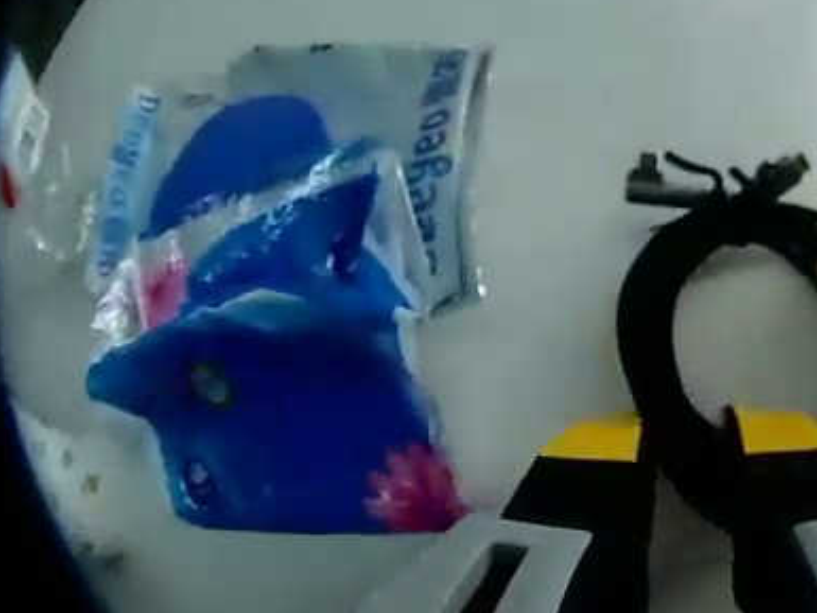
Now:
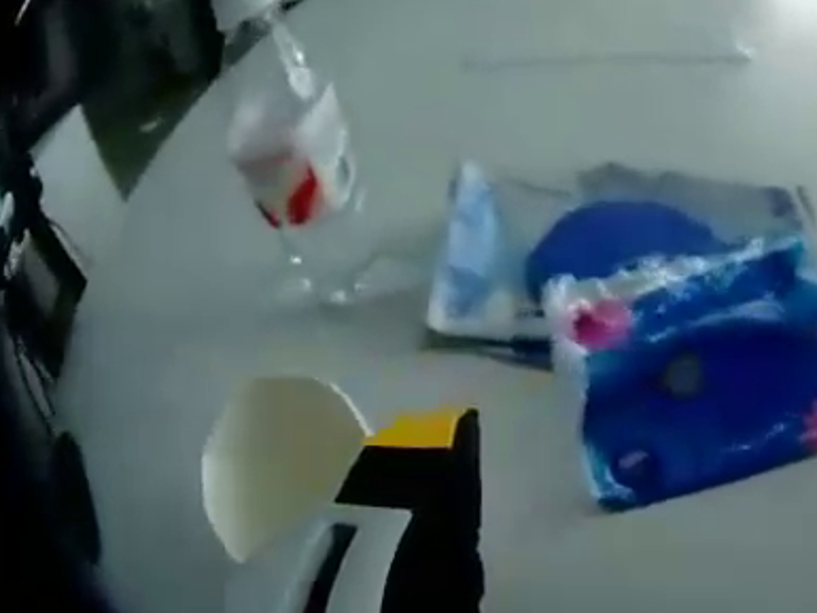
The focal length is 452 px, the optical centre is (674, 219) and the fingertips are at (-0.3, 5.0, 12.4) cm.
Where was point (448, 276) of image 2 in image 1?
[101, 229]
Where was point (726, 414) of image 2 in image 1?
[278, 452]
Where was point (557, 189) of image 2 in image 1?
[204, 95]
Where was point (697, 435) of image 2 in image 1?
[242, 467]
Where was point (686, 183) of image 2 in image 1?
[339, 58]
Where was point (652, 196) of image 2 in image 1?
[289, 85]
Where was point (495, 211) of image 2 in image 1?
[153, 134]
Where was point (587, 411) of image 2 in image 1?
[143, 413]
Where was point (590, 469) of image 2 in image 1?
[165, 477]
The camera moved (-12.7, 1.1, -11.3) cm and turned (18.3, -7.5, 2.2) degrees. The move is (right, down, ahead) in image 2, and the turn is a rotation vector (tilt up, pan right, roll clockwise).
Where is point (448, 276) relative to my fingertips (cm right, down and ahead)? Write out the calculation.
Same point in image 1: (101, 229)
Lens distortion: too large to triangulate
Depth by eye: about 20.2 cm
Right of the camera: about -11.2 cm
Down from the camera: about 2.8 cm
From the fingertips = (right, down, depth) - fingertips = (-11.2, 2.8, 20.2) - (-0.3, 5.0, 12.4) = (-10.9, -2.2, 7.8) cm
If I closed now, would that point be between the fingertips? no
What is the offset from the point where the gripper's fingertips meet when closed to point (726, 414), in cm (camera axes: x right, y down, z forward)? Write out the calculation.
Same point in image 1: (278, 452)
Lens distortion: too large to triangulate
Depth by eye: about 17.8 cm
Right of the camera: about 2.2 cm
Down from the camera: about 8.3 cm
From the fingertips = (right, down, depth) - fingertips = (2.2, 8.3, 17.8) - (-0.3, 5.0, 12.4) = (2.5, 3.3, 5.4) cm
If I closed now, would that point be between the fingertips? no
